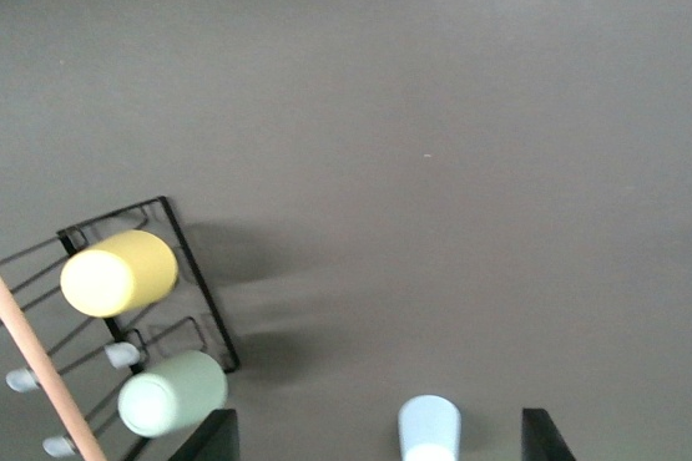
[request] Could you tell me whether the yellow cup would fit into a gap 3 cm wide? (yes/no)
[reply] No.
[request] What would a ruler say the yellow cup is, lengthwise (centimeters)?
[reply] 10
